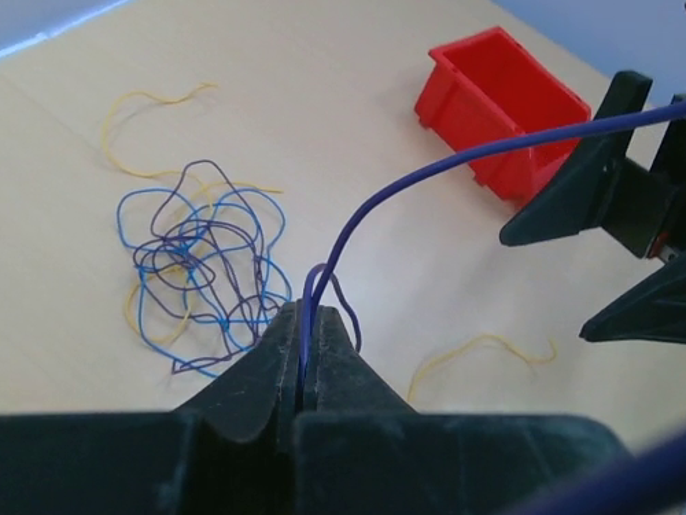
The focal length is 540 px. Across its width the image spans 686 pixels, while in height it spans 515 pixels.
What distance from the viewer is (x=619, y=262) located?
1.863 feet

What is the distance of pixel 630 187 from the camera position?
1.079ft

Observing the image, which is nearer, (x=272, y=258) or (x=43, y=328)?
(x=43, y=328)

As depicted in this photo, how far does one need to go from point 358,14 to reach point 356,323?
42.4cm

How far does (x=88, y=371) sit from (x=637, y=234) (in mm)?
365

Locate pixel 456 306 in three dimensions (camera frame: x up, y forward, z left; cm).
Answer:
(-4.4, 47.7, -10.0)

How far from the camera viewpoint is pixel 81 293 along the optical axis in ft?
1.26

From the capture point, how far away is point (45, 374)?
0.35 metres

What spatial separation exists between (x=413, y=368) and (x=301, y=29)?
1.356 feet

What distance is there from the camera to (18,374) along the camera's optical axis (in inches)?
13.57

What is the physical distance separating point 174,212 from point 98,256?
71 mm

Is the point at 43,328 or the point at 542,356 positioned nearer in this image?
the point at 43,328

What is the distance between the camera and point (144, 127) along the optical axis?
0.48m

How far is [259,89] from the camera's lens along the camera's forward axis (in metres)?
0.55

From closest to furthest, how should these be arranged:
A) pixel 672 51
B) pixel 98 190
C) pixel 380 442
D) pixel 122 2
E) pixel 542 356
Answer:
pixel 380 442 → pixel 98 190 → pixel 542 356 → pixel 122 2 → pixel 672 51

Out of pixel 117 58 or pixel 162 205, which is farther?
pixel 117 58

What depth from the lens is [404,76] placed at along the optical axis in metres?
0.63

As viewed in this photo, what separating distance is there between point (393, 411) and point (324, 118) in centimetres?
50.6

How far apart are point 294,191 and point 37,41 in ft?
0.93

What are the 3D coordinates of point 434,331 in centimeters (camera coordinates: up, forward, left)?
(-6.3, 45.7, -7.7)

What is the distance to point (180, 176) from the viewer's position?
18.30 inches

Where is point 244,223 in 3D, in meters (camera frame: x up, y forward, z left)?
(0.029, 0.458, 0.084)

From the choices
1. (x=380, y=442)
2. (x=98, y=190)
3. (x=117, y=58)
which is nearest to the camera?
(x=380, y=442)
